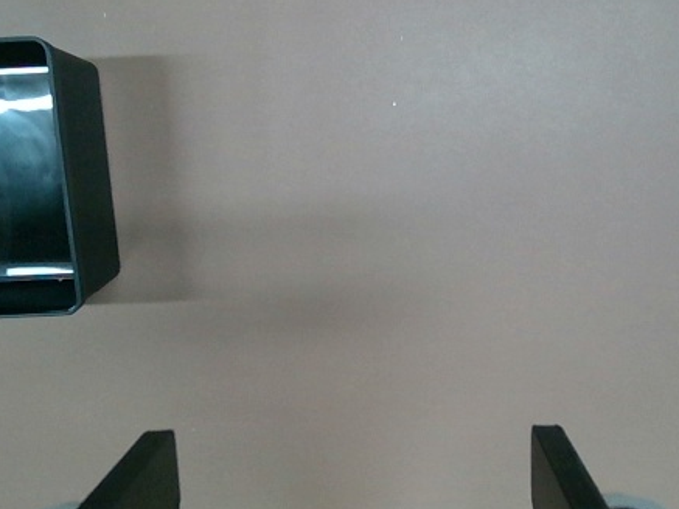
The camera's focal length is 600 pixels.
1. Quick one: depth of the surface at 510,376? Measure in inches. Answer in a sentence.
The z-distance from the camera to the surface at 510,376 is 24.9 inches.
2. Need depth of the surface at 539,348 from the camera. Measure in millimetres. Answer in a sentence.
The range from the camera to the surface at 539,348 is 622 millimetres.
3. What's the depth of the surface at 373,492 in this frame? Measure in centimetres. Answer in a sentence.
Along the camera's viewing axis, the surface at 373,492 is 67.5 centimetres out.
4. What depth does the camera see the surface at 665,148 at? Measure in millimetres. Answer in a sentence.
In camera coordinates, the surface at 665,148 has a depth of 566 millimetres.
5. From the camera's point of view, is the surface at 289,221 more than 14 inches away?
yes
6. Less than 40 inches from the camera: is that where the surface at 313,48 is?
yes
